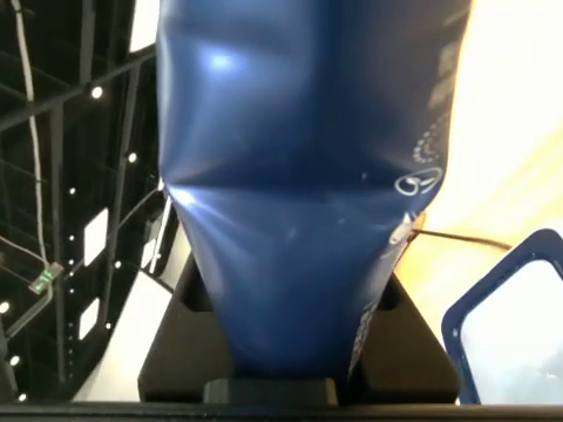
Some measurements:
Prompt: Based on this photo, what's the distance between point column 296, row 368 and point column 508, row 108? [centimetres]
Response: 42.8 centimeters.

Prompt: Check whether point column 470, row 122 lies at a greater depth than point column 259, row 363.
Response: Yes.

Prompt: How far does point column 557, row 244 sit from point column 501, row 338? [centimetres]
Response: 5.6 centimeters.

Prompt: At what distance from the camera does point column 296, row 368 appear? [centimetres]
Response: 6.6 centimeters.

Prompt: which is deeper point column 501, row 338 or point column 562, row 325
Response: Point column 501, row 338.

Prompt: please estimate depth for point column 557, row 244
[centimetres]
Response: 20.0 centimeters.

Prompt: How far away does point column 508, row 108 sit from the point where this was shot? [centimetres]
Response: 40.5 centimeters.

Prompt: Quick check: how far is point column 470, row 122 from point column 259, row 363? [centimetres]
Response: 43.3 centimeters.

